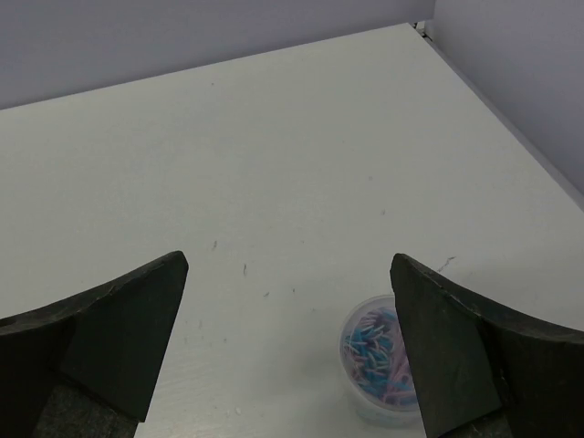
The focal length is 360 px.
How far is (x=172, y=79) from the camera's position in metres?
0.459

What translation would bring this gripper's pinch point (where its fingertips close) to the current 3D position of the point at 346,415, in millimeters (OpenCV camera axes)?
(33, 99, 61)

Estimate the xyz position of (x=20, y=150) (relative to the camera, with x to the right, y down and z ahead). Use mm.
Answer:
(-317, -76, 403)

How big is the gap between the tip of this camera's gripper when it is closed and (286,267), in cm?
12.8

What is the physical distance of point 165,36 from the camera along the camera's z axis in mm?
445

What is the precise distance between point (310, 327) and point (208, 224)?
5.03 inches

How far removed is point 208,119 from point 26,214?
0.202 m

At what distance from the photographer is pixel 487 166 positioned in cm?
31.6

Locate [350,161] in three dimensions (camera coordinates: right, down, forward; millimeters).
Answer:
(48, -52, 337)

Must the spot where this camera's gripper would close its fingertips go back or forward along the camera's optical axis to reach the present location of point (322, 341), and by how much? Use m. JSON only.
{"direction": "forward", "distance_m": 0.089}

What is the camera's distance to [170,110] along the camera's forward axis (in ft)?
1.372

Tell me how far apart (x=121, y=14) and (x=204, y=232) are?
0.992 ft

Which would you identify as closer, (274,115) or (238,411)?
(238,411)

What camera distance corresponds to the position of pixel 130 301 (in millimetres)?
104

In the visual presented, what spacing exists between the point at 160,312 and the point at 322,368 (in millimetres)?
137

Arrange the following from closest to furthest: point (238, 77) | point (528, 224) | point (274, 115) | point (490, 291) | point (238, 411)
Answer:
point (238, 411) < point (490, 291) < point (528, 224) < point (274, 115) < point (238, 77)

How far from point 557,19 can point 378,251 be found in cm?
25.9

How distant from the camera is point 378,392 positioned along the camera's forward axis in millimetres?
178

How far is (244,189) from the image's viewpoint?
33.0 cm

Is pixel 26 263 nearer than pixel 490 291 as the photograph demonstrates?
No

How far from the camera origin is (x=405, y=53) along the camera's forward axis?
0.441 meters

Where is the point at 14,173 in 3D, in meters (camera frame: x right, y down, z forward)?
(-0.305, -0.046, 0.379)

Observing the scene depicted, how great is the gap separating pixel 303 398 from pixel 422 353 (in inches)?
5.23

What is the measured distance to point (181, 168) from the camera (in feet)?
1.170

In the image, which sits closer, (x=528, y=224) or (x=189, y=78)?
(x=528, y=224)

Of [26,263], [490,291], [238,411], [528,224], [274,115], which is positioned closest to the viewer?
[238,411]

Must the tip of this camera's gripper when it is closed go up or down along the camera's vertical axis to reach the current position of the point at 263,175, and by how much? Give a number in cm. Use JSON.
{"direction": "up", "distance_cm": 5.7}
